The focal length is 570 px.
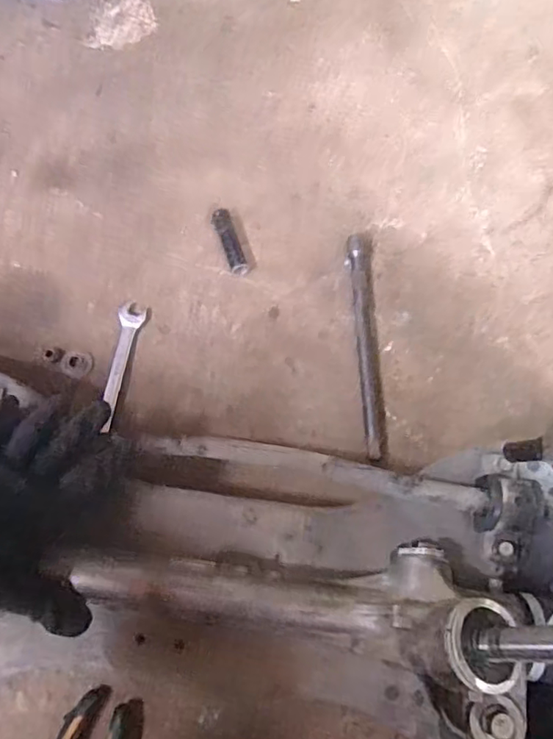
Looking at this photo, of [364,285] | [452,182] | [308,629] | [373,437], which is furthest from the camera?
[452,182]

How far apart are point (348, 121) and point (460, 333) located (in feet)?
0.98

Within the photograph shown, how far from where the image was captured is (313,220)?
654mm

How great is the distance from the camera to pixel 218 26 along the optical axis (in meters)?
0.75

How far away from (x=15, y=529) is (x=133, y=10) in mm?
673

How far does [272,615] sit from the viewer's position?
0.41 meters

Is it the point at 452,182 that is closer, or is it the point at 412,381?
the point at 412,381

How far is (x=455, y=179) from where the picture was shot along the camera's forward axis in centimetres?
68.5

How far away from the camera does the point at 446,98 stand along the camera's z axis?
0.72 meters

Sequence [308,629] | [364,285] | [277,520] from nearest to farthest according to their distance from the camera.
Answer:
[308,629]
[277,520]
[364,285]

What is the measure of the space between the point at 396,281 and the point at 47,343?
37.9 cm

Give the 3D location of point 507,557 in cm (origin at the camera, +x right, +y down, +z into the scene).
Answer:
(18.3, 14.8, 45.2)

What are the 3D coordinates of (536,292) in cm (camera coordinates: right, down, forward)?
(29.0, -8.6, 63.9)

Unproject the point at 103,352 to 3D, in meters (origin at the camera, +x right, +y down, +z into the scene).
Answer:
(-0.178, -0.017, 0.586)

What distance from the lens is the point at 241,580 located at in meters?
0.42

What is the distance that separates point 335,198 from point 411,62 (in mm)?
238

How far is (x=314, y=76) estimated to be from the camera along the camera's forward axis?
731mm

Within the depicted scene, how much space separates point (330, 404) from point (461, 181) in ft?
1.06

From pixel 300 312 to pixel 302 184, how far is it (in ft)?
0.54

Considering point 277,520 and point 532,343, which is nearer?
point 277,520

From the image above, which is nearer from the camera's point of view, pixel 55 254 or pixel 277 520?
pixel 277 520

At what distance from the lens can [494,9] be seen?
784 millimetres

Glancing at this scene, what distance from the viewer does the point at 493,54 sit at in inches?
29.79
